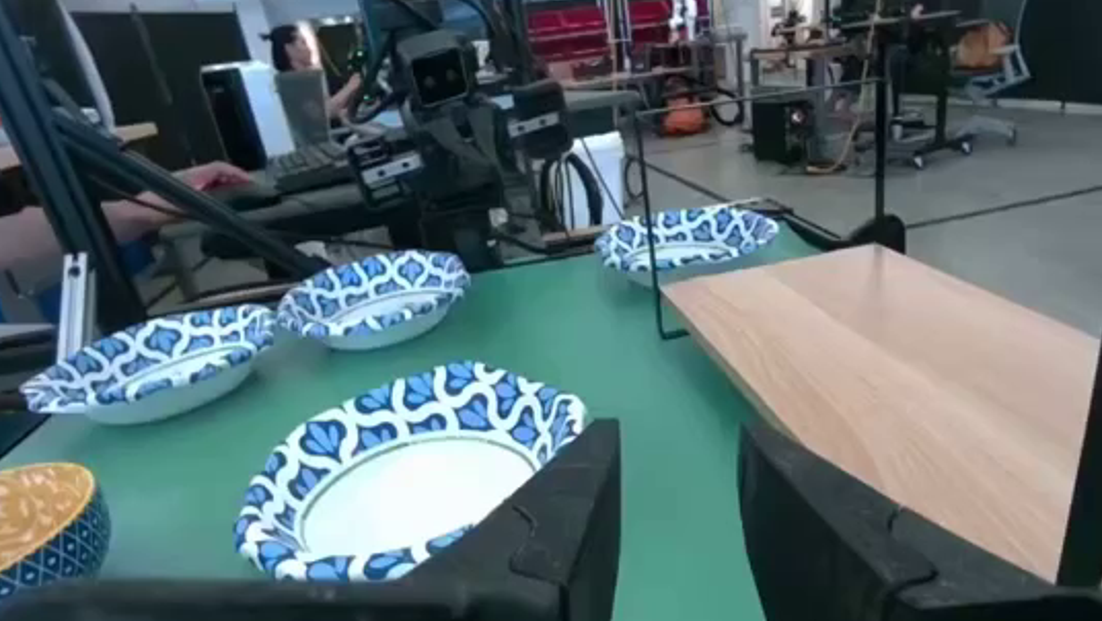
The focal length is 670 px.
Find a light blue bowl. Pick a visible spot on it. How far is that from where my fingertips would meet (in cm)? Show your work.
Where the fingertips would meet: pixel (685, 446), depth: about 10.9 cm
Light blue bowl: pixel (393, 471), depth: about 40.7 cm
Forward = object depth - fingertip depth = 40.7 - 10.9 = 29.8 cm
Right of the fingertips: about -14.9 cm
Down from the fingertips: about 6.7 cm
Total distance = sqrt(forward^2 + right^2 + down^2) = sqrt(29.8^2 + (-14.9)^2 + 6.7^2) = 34.0 cm
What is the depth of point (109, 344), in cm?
59.3
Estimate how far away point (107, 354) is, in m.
0.589
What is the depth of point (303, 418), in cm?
50.4
